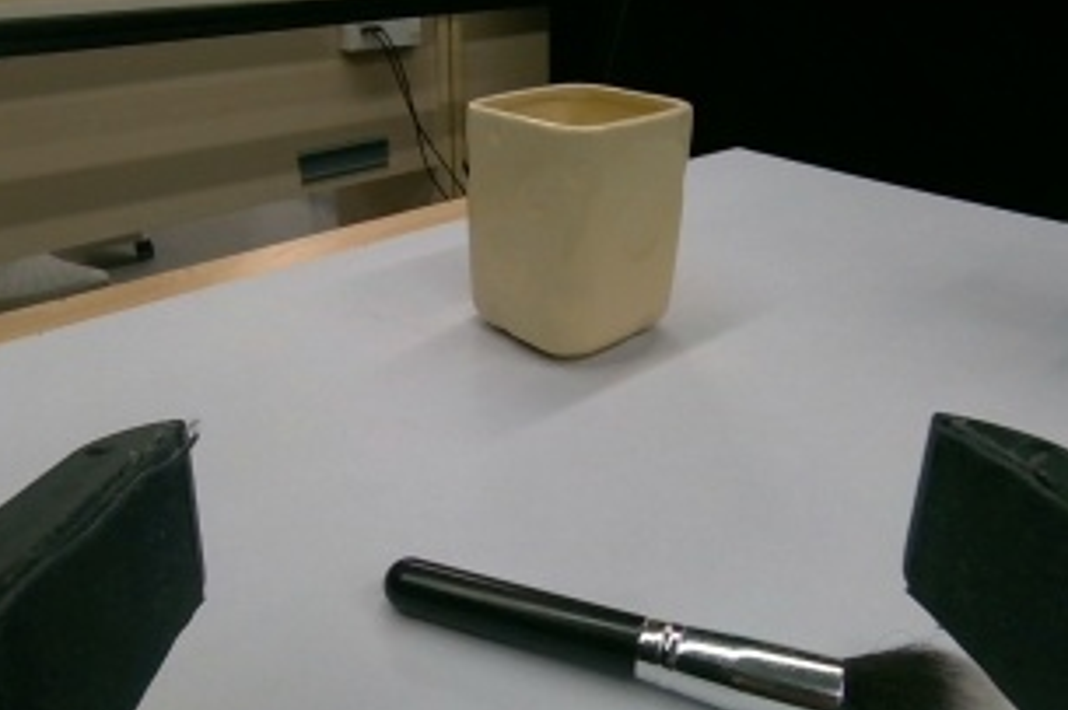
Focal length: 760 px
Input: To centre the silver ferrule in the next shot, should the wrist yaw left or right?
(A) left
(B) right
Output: (B) right
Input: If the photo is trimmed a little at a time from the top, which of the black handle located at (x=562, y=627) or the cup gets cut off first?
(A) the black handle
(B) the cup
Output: (B) the cup
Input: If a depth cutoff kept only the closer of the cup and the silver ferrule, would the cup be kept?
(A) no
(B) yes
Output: (A) no
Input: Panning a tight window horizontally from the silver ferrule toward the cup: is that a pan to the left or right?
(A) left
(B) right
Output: (A) left
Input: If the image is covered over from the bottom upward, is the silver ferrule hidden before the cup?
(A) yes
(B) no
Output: (A) yes
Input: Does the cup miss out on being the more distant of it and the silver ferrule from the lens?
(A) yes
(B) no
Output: (B) no
